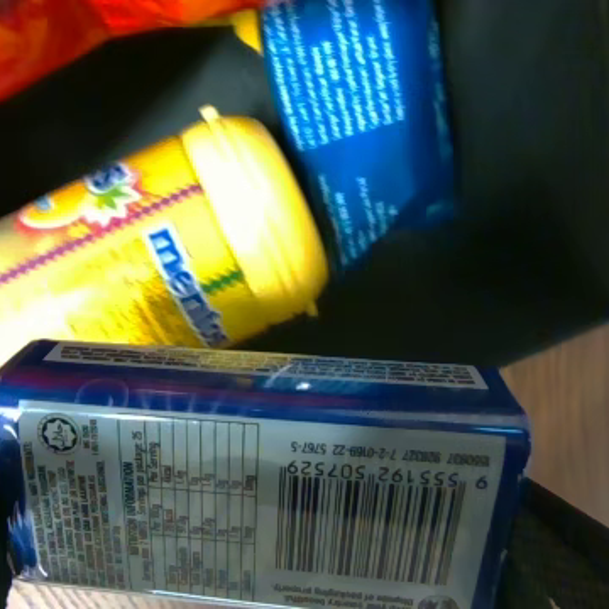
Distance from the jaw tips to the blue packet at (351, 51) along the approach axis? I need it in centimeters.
6.7 cm
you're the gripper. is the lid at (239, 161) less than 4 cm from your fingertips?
nope
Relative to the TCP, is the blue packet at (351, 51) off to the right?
yep
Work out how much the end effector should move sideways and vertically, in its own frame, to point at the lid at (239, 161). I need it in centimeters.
right: 0.1 cm, then up: 4.9 cm
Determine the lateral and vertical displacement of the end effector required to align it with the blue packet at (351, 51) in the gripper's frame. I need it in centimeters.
right: 2.7 cm, then up: 7.1 cm
